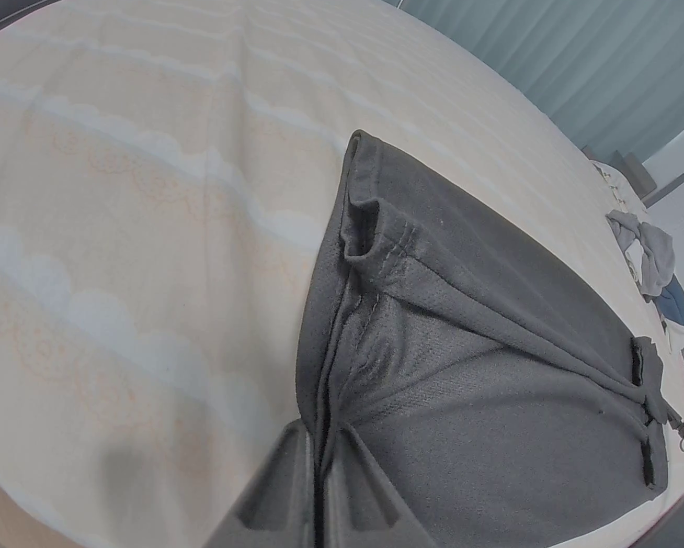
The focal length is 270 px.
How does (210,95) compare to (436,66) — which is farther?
(436,66)

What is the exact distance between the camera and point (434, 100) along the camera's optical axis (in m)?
0.279

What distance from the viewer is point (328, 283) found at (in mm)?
107

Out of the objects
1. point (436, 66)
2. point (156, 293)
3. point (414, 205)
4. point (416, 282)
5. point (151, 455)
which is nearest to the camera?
point (151, 455)

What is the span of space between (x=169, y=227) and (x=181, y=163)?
0.117ft

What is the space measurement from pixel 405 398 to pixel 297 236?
7.9 cm

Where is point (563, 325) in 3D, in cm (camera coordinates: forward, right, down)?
(17.4, 17.1, 3.7)

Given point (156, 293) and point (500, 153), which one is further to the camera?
point (500, 153)

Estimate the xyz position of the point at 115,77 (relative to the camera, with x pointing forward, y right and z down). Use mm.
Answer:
(111, -136, -125)

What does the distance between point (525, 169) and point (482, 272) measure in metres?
0.265

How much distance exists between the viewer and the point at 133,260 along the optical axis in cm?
7.8

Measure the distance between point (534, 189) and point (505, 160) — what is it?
51 mm

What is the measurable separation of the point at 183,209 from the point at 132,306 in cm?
4.3

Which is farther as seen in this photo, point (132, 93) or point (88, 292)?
point (132, 93)

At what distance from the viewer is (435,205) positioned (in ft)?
0.506

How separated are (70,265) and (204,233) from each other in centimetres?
5.1

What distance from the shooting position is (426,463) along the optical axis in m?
0.092

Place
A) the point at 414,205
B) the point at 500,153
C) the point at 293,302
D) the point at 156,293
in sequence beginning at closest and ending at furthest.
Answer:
the point at 156,293
the point at 293,302
the point at 414,205
the point at 500,153

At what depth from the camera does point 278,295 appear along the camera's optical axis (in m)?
0.096

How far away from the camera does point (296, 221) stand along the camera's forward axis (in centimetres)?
11.5

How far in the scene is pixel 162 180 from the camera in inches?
3.79

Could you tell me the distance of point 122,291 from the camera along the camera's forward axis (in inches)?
2.84

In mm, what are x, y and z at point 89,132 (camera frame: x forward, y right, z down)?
(90, -121, -72)
